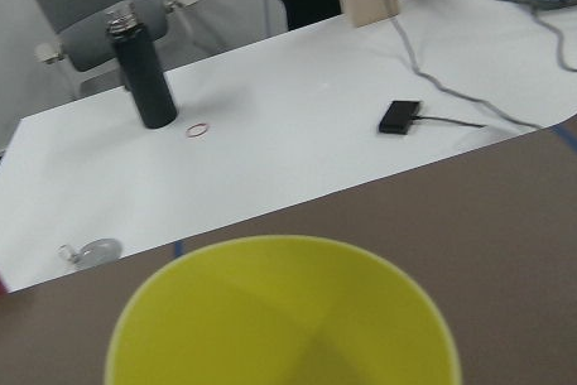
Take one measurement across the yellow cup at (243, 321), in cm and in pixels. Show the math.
Real size ≈ 8.1 cm
Opposite edges: (119, 321), (443, 321)
Size in the image = 443 − 119 = 324 px
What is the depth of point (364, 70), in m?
0.944
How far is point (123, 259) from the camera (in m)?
0.619
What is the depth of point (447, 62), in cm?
87.8
